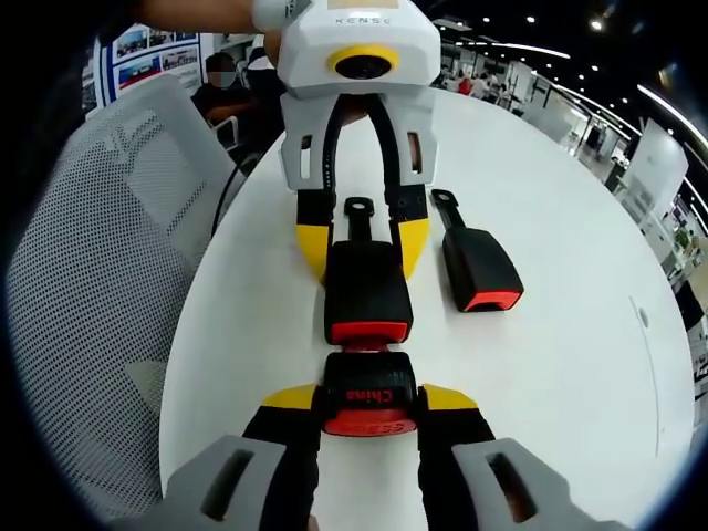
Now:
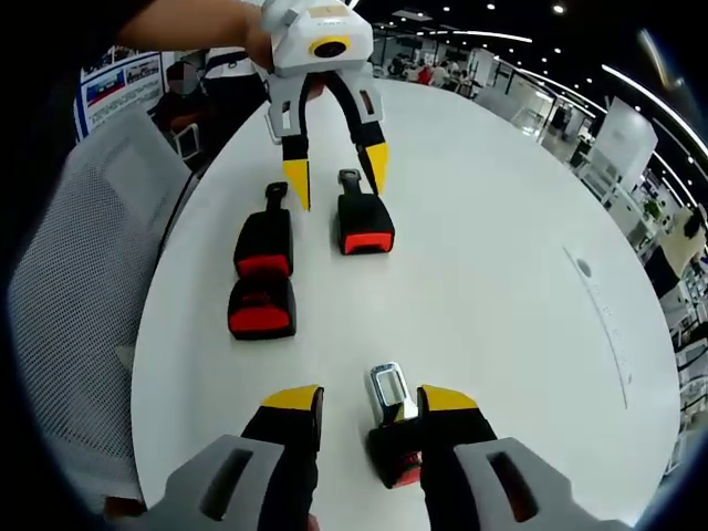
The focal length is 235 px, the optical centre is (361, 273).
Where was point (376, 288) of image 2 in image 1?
[492, 349]
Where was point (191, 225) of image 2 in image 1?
[238, 235]
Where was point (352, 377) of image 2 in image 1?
hidden
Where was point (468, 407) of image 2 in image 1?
on the gripper
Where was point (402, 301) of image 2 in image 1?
[516, 365]
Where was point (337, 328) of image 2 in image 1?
hidden
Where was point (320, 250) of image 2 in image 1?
[426, 295]
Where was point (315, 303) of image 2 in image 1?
[427, 371]
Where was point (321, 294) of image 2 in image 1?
[433, 359]
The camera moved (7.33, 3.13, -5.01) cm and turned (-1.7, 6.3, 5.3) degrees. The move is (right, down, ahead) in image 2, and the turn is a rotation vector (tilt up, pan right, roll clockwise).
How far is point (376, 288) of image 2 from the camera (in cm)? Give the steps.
Same point in image 1: (492, 349)
Lens distortion: too large to triangulate
Depth by eye ≈ 21.4 cm
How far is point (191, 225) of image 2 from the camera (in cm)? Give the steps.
Same point in image 1: (238, 235)
Lens distortion: too large to triangulate
Depth by eye ≈ 24.1 cm
